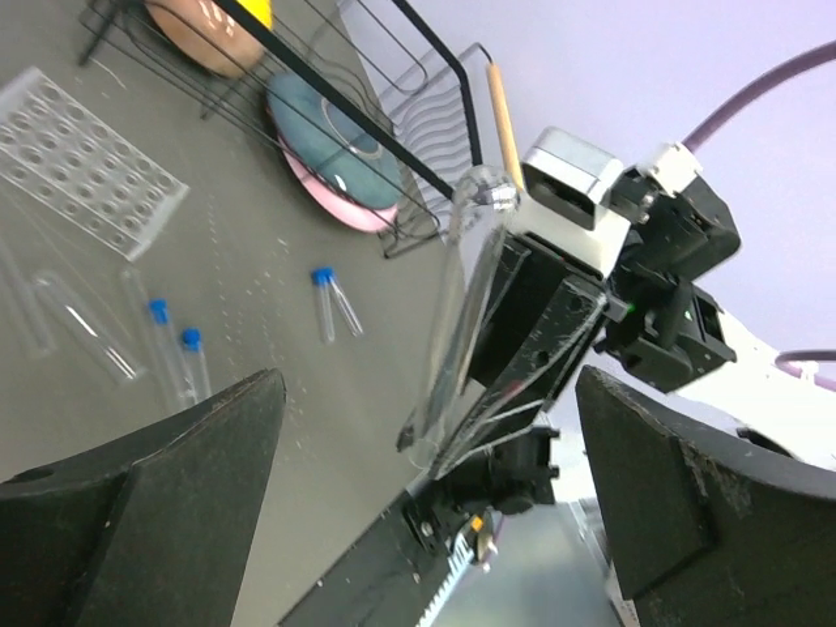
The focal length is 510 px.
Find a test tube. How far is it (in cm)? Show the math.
Location: (59, 299)
Edge pixels: (37, 276), (135, 379)
Span in pixels = sqrt((135 - 37)^2 + (379 - 276)^2) = 142 px
Actual span ≈ 10.0 cm
Distance from the camera = focal length * actual span / span in pixels = 510 * 10.0 / 142 = 35.9 cm
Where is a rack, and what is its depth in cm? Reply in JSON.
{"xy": [419, 114], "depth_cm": 79.3}
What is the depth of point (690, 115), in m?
0.661
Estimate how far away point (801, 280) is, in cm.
65.2
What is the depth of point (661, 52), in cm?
65.7
